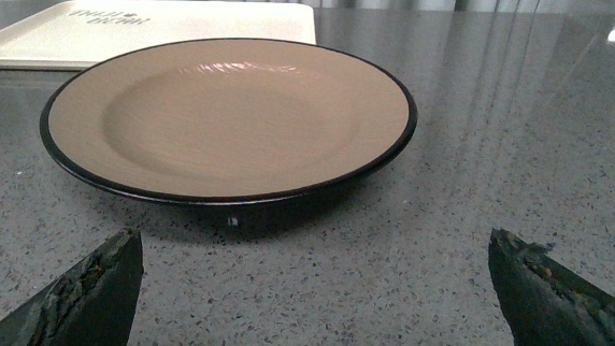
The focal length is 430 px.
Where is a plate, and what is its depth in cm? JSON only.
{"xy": [214, 121], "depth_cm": 30.7}
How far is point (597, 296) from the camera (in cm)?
7.5
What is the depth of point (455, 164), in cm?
29.5
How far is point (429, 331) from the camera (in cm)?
18.0
